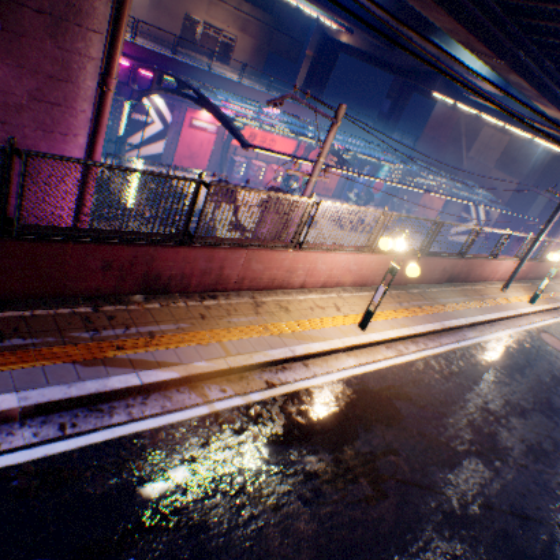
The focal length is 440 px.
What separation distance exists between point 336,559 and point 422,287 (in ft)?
31.9

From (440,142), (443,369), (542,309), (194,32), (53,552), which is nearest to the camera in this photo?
(53,552)

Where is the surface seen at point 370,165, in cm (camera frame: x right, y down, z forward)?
(937, -1151, 4365)

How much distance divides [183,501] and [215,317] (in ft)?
11.5

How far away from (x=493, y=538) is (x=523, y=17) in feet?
61.1

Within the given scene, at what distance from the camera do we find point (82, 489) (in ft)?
16.1

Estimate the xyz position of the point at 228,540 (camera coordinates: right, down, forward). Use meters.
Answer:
(-0.54, 2.89, 4.90)

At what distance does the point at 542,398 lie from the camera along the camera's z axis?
410 inches

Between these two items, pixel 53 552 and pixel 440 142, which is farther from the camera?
pixel 440 142

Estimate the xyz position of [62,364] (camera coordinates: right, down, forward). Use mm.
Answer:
(-2767, 1095, 6029)

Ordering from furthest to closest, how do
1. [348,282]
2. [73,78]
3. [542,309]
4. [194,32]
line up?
1. [194,32]
2. [542,309]
3. [348,282]
4. [73,78]

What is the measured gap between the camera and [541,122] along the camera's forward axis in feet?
89.3

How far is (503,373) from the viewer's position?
10.8 m

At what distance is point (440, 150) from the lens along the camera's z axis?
144 feet

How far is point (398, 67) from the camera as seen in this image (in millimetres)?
36861

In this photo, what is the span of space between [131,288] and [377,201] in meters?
43.0

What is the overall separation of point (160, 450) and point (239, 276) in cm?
398

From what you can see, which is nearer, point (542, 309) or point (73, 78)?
point (73, 78)

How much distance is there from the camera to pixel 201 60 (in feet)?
157

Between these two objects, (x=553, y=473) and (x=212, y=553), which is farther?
(x=553, y=473)

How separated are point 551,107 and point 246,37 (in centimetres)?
3824

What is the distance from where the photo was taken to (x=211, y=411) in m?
6.42

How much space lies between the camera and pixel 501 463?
7607mm
